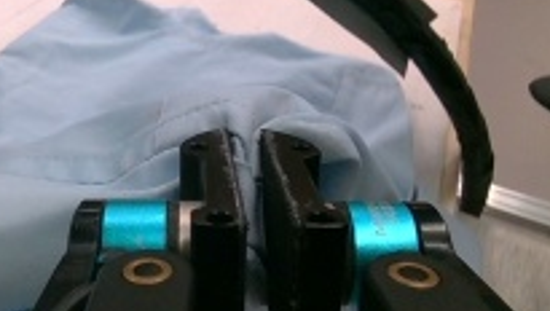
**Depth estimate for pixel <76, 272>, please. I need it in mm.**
76mm

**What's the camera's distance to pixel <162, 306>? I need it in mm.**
64mm

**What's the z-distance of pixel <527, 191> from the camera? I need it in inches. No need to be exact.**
56in

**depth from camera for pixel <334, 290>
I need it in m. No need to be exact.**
0.09m

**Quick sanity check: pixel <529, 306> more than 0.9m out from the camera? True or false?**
false

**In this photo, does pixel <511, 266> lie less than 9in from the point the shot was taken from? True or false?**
false

